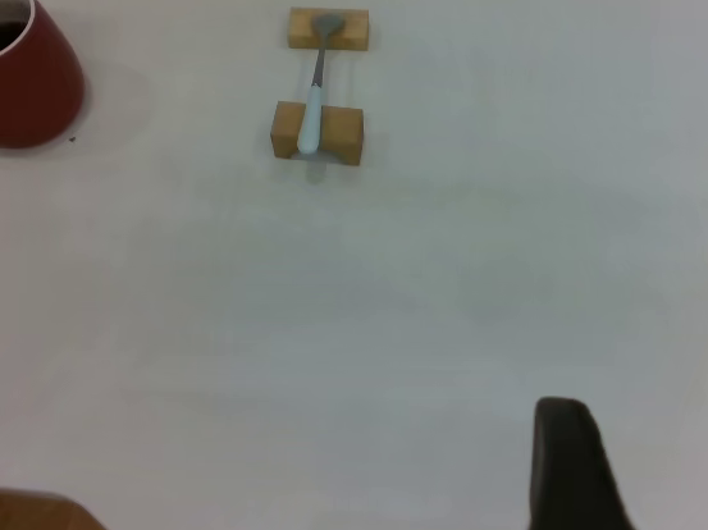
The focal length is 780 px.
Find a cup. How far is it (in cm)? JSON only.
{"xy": [41, 74], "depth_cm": 50.6}
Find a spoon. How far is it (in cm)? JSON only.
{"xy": [325, 23], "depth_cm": 56.9}
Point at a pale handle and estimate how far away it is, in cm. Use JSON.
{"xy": [311, 123], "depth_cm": 50.2}
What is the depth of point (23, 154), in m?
0.534
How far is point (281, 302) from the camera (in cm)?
48.8
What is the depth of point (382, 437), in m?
0.451
